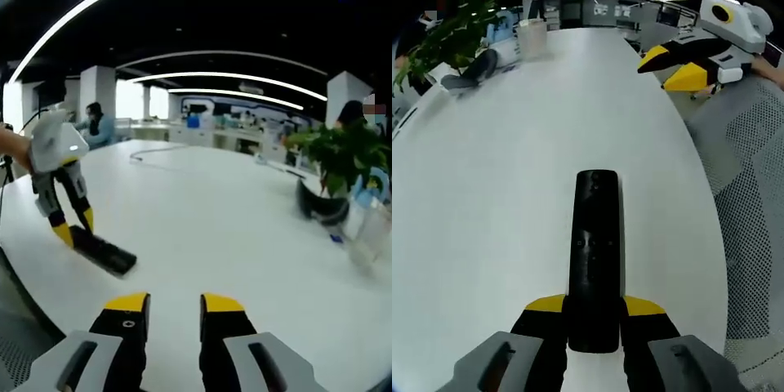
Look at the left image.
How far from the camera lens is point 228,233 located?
31.3 centimetres

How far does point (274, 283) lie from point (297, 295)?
45 mm

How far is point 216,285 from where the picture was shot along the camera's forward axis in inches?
8.16

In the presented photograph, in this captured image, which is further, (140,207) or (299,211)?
(299,211)

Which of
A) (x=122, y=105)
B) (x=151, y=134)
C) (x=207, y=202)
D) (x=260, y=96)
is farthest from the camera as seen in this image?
(x=260, y=96)

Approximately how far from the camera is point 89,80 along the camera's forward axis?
2531 millimetres

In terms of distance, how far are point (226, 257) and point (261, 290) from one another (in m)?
0.078

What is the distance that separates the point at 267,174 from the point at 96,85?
3.690 metres

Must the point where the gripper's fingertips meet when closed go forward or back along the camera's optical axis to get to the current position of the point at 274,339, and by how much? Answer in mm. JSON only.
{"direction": "back", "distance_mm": 72}

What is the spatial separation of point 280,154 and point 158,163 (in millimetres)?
2222

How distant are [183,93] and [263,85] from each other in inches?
100.38

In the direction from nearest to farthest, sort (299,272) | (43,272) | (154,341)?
(154,341), (43,272), (299,272)

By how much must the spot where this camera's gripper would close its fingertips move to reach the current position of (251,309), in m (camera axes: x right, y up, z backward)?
(0.081, -0.073, -0.051)

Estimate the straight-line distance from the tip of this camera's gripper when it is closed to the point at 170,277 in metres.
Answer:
0.101

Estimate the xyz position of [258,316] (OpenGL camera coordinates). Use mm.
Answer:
(83, -144, -164)

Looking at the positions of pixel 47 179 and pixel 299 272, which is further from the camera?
pixel 299 272

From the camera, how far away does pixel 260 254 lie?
0.885 ft

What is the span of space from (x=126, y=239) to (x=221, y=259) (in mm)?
160

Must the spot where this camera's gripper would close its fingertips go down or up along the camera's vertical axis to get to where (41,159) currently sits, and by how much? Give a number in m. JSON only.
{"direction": "up", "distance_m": 0.115}

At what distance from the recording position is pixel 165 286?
19.5 centimetres

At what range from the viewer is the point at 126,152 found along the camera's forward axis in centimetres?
82.3

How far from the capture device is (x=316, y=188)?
671mm

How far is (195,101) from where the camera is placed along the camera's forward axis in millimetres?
4967

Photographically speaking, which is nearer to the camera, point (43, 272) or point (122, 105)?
point (43, 272)

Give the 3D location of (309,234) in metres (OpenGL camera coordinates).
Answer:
(0.271, -0.082, -0.335)

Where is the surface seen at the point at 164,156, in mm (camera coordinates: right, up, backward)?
(-144, 188, -790)

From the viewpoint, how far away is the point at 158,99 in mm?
4820
